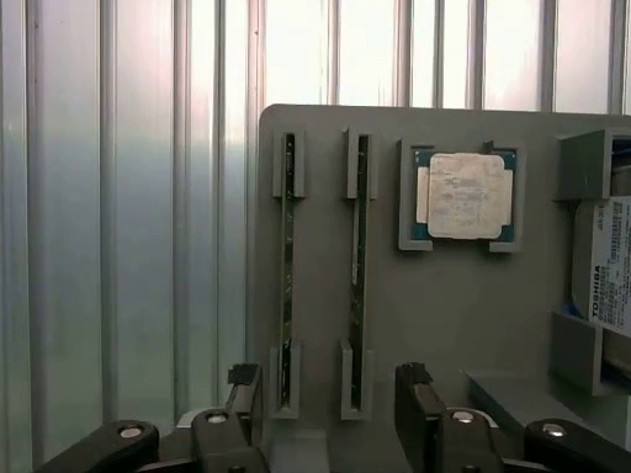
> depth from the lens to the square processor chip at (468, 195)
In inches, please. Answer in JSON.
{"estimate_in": 10}
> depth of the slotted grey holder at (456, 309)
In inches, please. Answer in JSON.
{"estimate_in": 10}
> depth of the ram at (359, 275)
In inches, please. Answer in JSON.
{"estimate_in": 10}
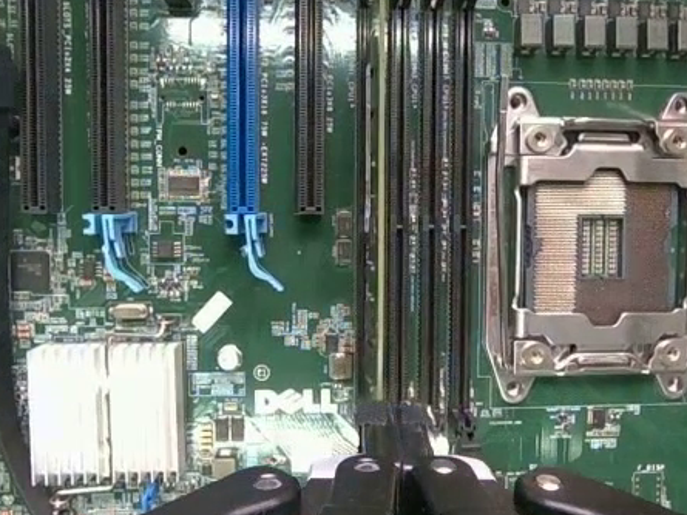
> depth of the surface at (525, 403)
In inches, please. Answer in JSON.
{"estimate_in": 8}
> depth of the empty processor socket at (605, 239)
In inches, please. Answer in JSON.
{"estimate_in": 8}
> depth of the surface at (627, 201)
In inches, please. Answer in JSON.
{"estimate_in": 8}
